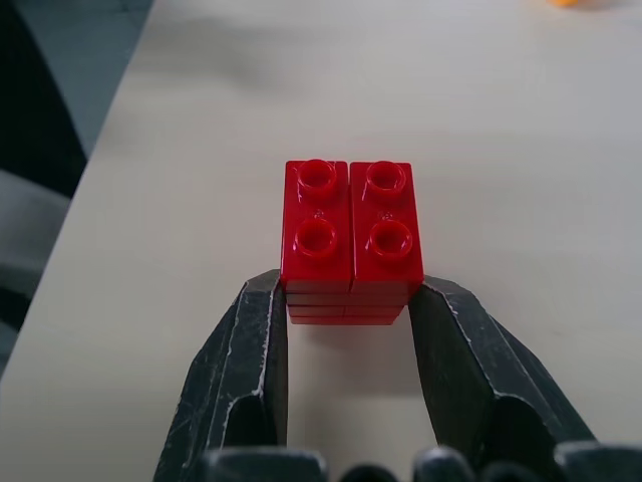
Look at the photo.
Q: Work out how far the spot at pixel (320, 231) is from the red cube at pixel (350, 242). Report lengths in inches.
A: It's about 0.3 inches.
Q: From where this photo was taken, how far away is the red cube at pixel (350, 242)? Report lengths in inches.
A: Somewhere near 3.5 inches.
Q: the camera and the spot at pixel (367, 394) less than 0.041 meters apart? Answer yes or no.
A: No
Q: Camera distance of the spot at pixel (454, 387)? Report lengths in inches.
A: 2.8 inches from the camera.
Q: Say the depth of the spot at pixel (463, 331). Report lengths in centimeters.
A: I'd say 6.9 centimeters.
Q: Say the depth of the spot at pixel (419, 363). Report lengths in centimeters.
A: 8.9 centimeters or so.
